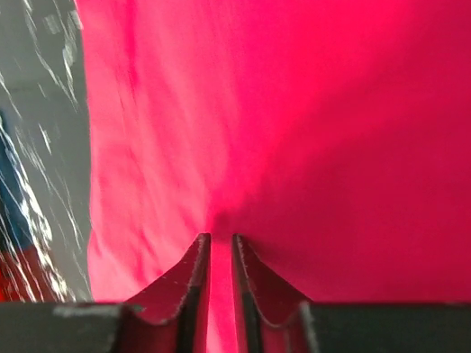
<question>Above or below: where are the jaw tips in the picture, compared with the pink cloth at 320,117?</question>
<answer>below</answer>
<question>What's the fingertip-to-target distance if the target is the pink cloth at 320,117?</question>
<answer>0.065 meters</answer>
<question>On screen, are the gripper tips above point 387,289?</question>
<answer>yes</answer>
